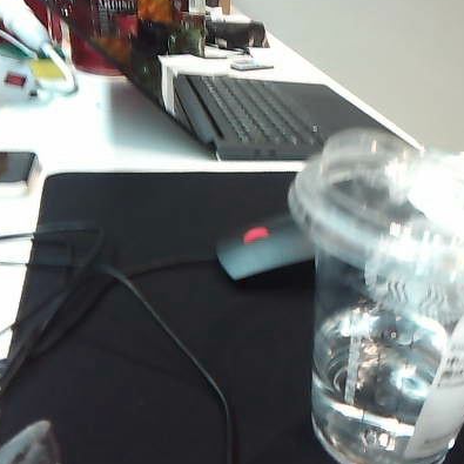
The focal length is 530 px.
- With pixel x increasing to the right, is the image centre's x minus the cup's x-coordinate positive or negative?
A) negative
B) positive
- A
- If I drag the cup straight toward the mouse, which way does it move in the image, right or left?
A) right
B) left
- B
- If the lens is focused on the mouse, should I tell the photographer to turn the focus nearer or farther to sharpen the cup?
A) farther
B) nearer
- B
